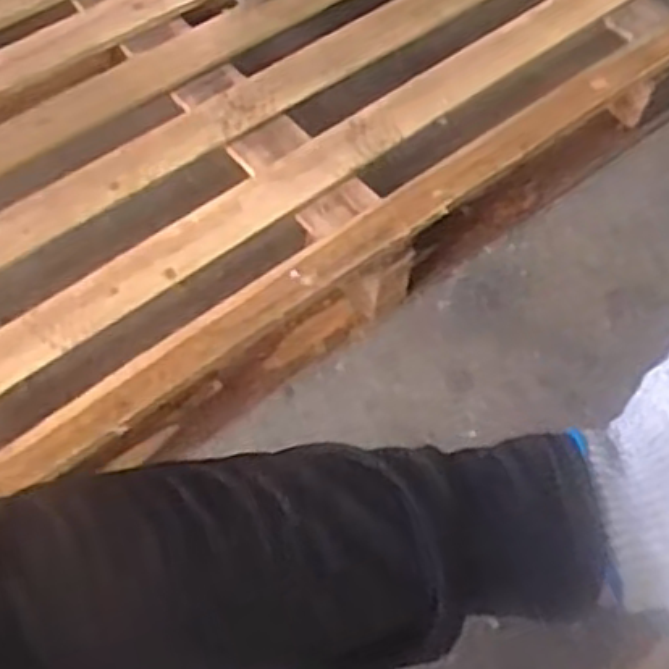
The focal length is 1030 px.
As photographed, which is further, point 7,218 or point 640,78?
point 640,78

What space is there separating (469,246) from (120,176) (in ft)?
1.39

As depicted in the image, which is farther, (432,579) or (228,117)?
(228,117)

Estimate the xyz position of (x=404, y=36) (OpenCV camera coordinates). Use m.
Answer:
(0.085, -0.360, 1.223)

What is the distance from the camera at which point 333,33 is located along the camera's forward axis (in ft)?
3.98

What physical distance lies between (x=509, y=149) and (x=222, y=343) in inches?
15.55

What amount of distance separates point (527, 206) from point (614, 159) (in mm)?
140

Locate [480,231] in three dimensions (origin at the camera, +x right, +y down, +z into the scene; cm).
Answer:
(17.7, -12.6, 125.3)

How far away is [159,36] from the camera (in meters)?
1.23

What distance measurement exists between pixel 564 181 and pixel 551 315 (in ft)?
0.62

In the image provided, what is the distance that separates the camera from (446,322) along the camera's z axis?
3.932ft

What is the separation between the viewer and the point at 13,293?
119.0 centimetres

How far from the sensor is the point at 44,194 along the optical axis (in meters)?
1.07

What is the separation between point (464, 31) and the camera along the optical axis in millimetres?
1261

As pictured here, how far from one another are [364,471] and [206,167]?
2.744 feet

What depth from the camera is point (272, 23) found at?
4.044 feet

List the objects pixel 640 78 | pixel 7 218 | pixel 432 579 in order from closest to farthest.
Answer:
pixel 432 579, pixel 7 218, pixel 640 78

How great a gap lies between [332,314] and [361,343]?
4.7 centimetres

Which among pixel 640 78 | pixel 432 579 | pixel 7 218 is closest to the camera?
pixel 432 579

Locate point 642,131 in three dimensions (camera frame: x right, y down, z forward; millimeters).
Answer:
(396, -262, 1325)

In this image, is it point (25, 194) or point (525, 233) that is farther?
point (525, 233)

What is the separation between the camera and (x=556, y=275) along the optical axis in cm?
122.7

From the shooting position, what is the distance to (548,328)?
1211mm
